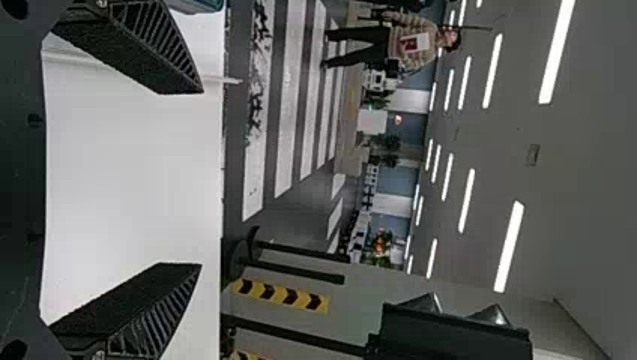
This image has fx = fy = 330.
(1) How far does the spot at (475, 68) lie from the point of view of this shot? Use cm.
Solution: 715.7 centimeters
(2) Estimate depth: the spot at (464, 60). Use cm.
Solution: 834.0 centimeters
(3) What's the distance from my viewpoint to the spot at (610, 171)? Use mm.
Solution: 2418 millimeters
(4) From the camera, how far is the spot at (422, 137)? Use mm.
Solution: 14612 millimeters
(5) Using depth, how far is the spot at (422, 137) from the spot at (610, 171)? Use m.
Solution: 12.575 meters
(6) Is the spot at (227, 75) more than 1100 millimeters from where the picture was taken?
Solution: Yes
